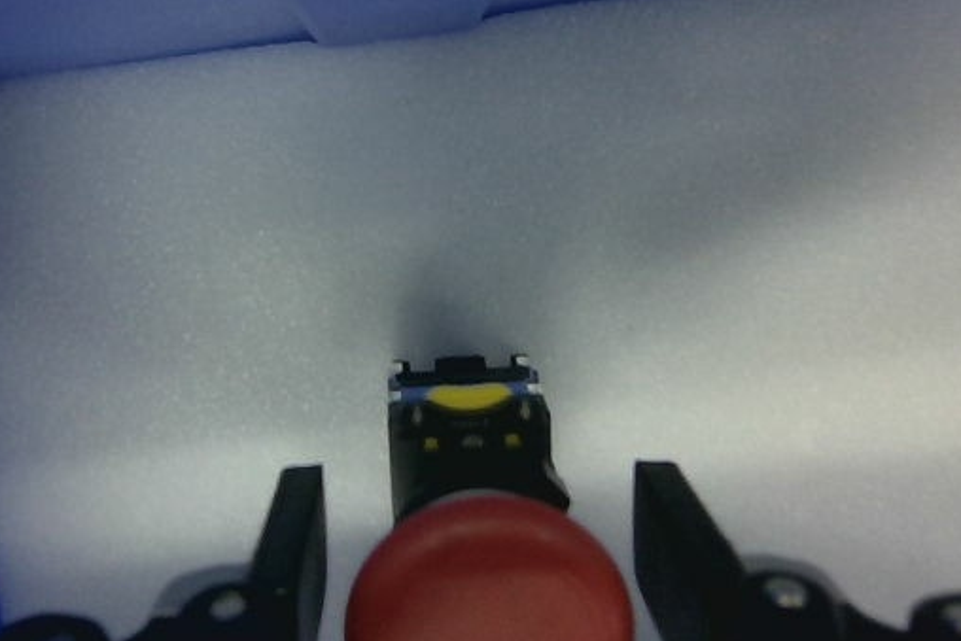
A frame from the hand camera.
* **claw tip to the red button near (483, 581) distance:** 0.047 metres.
